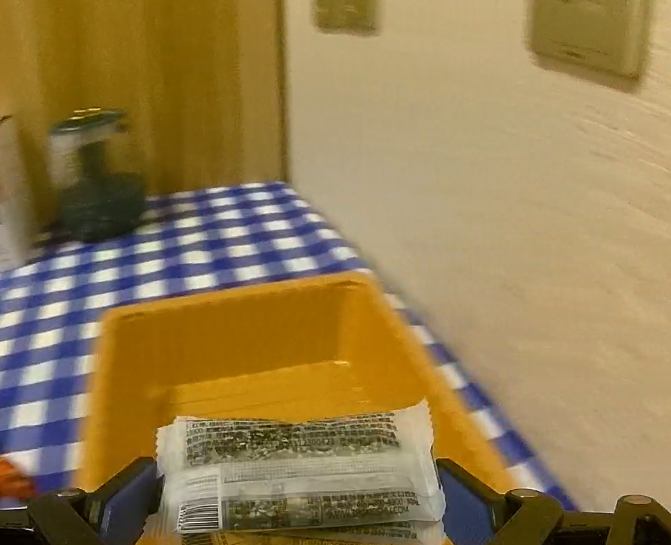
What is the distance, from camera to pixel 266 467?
0.399 feet

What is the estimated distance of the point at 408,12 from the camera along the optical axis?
1.323ft

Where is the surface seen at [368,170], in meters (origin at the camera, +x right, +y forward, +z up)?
(0.035, 0.542, 0.108)

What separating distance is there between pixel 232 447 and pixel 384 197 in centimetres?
41.7

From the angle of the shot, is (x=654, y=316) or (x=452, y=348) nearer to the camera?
(x=654, y=316)

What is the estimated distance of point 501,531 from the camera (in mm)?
75

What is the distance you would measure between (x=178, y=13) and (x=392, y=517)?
730 millimetres

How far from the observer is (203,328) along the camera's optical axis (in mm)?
387

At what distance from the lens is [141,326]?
37.2cm

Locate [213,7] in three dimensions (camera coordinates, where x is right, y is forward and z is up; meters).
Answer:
(-0.166, 0.667, 0.389)

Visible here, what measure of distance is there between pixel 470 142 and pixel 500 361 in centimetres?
16.2

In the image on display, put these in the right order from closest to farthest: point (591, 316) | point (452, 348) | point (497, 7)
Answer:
point (591, 316)
point (497, 7)
point (452, 348)

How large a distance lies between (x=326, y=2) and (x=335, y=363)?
1.353ft

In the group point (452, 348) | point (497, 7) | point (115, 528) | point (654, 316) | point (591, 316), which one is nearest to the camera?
point (115, 528)

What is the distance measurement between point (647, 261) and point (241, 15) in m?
0.656

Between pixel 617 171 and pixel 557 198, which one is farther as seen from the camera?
pixel 557 198

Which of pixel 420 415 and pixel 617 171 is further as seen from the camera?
pixel 617 171

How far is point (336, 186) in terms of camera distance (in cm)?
64.2

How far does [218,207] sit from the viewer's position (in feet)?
2.392

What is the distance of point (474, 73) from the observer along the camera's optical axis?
1.129 feet

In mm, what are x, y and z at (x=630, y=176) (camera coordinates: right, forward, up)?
(153, 235, 54)

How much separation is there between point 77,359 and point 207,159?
17.00 inches

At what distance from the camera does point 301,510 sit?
0.372ft
